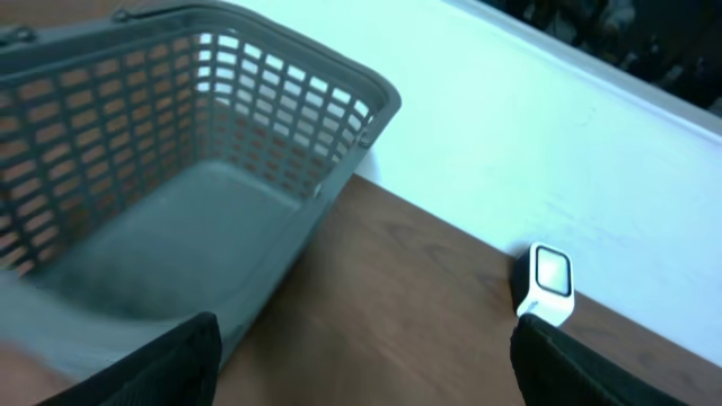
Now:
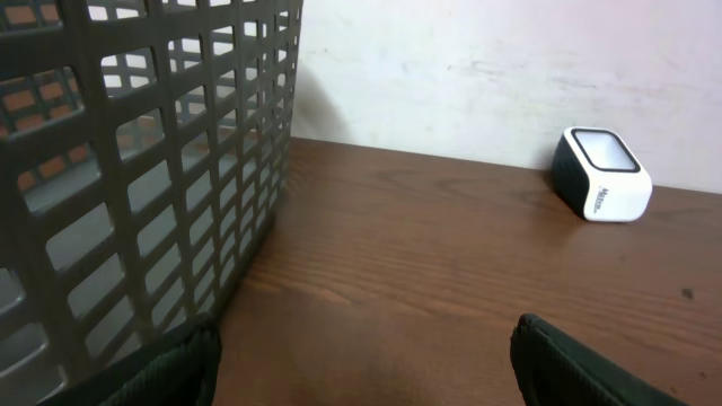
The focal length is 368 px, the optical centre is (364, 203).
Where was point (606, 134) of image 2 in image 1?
[562, 257]
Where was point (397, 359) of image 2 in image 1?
[346, 380]
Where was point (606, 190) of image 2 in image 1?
[537, 302]
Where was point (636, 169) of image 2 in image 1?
[567, 294]
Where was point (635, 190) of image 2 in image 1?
[559, 310]
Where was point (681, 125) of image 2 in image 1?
[626, 267]
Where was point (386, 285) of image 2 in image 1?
[357, 326]
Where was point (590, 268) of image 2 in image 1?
[496, 356]
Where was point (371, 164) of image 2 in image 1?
[385, 210]
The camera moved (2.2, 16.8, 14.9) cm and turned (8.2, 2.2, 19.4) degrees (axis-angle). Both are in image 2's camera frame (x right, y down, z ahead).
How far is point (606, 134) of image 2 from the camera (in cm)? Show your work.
Same point in image 1: (562, 257)
Lens distortion: small
With the camera's turn undone = (562, 257) rotated by (-8.2, -2.2, -19.4) degrees = (563, 242)
Shift in y = 242 - 134 = 108 px
Pixels from centre = 242 - 203 = 39 px
Depth = (focal length × move down - pixels from centre × move ahead) / shift = (368 × 16.8 - 39 × 14.9) / 108 = (6182.4 - 581.1) / 108 = 5601.3 / 108 = 51.9 cm
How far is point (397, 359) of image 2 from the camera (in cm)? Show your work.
Same point in image 1: (346, 380)
Lens distortion: small
With the camera's turn undone = (346, 380) rotated by (-8.2, -2.2, -19.4) degrees = (404, 447)
Shift in y = 447 - 359 = 88 px
Pixels from centre = 447 - 203 = 244 px
Depth = (focal length × move down - pixels from centre × move ahead) / shift = (368 × 16.8 - 244 × 14.9) / 88 = (6182.4 - 3635.6) / 88 = 2546.8 / 88 = 28.9 cm
